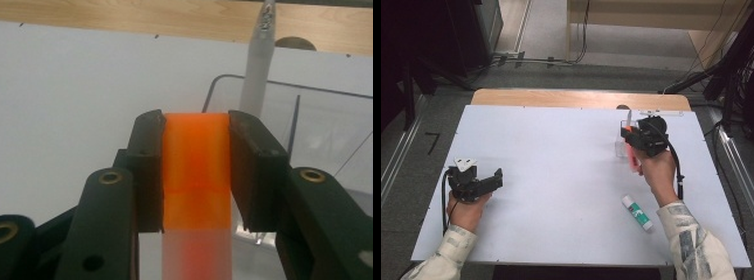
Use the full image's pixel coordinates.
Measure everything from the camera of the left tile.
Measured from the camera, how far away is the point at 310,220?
0.203 feet

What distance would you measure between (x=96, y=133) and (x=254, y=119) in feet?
0.64

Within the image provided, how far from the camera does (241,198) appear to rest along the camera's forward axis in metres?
0.09

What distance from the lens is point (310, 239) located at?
6.2cm

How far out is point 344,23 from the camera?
0.33 m

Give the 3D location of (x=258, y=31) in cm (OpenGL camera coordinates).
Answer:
(3.1, 4.7, -12.2)

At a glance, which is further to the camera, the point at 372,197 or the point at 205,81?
the point at 205,81

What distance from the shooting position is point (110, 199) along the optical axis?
0.215ft

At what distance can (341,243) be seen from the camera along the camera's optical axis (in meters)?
0.05

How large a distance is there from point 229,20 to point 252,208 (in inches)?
12.52

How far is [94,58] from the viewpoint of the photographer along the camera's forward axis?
1.032ft

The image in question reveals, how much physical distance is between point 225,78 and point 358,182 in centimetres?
14.5

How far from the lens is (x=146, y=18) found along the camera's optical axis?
37.2 cm

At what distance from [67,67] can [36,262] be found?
294 millimetres

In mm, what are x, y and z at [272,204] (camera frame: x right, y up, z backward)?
(25, -19, -82)

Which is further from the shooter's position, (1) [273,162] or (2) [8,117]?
(2) [8,117]

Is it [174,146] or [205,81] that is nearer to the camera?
[174,146]
